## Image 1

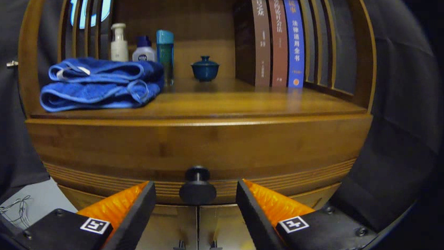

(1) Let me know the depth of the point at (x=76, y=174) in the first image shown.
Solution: Roughly 180mm from the viewpoint.
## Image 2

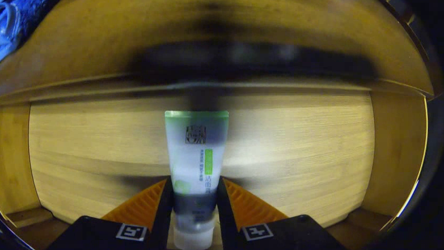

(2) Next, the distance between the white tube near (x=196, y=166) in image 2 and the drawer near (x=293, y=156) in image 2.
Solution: Roughly 88mm in a straight line.
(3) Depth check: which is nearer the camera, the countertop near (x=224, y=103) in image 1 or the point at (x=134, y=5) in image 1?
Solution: The countertop near (x=224, y=103) in image 1 is closer to the camera.
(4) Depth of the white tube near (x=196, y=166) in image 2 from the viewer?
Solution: 112mm, roughly.
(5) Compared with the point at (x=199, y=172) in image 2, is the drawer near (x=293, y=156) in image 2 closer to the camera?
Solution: no
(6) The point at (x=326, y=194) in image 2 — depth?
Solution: Roughly 163mm from the viewpoint.
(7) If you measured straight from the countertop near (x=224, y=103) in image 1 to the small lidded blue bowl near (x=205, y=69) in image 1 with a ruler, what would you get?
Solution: Somewhere around 198mm.
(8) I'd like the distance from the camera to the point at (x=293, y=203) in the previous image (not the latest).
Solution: It's about 102mm away.
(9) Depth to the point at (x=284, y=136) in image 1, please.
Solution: That's 184mm.
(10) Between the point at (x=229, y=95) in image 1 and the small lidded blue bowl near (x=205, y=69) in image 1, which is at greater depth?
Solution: Probably the small lidded blue bowl near (x=205, y=69) in image 1.
